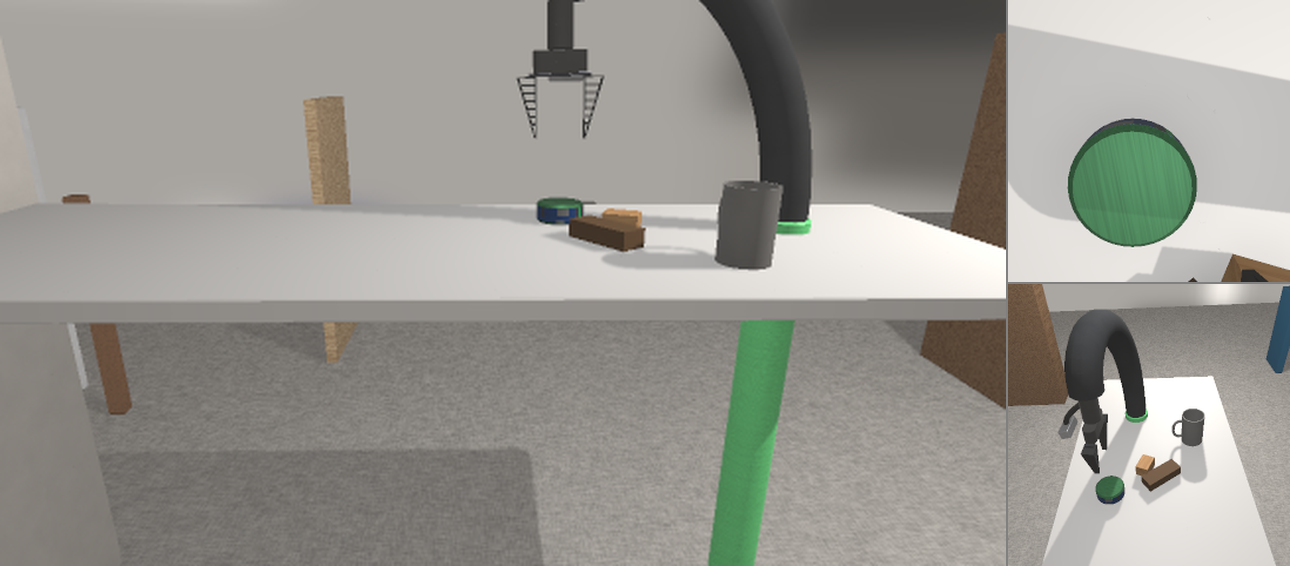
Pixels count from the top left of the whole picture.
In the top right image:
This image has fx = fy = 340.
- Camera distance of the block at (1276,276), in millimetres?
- Roughly 250 millimetres.
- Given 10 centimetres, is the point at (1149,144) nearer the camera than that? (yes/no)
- No
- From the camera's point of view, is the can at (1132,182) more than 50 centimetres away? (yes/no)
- No
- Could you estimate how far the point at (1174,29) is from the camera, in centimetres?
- The depth is 23 centimetres.
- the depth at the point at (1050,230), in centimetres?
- It's roughly 26 centimetres from the lens.
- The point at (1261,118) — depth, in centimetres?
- Around 24 centimetres.
